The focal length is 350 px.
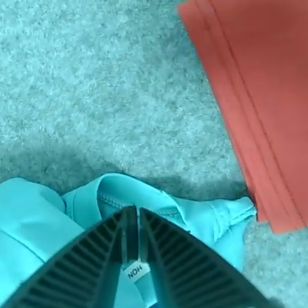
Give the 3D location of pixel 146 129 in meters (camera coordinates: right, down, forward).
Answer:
(-0.005, -0.016, 0.235)

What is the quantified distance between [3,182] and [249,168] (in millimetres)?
181

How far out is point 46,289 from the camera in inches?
3.48

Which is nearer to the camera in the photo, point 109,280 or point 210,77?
point 109,280

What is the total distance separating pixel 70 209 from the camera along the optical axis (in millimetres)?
235

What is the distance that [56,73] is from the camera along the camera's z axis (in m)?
0.243

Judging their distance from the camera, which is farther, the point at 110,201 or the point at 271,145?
the point at 110,201

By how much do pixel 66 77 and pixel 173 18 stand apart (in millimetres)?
82

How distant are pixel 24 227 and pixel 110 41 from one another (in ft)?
0.421

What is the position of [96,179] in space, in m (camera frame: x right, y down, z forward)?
(-0.038, 0.017, 0.234)

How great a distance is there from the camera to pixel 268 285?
233 mm

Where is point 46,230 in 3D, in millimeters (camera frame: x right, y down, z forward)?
(-59, 42, 194)

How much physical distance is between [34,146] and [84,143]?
0.040 metres

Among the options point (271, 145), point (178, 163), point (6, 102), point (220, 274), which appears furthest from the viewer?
point (6, 102)

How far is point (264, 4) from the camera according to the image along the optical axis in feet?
0.663

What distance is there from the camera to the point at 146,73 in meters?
0.230

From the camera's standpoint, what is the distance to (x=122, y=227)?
0.392 feet

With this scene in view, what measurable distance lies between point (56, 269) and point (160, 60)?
16.3cm

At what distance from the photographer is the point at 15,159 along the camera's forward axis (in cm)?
26.1

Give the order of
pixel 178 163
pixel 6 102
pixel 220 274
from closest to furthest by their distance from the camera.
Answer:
pixel 220 274, pixel 178 163, pixel 6 102

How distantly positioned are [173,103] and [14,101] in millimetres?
117

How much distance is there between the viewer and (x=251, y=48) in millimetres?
206
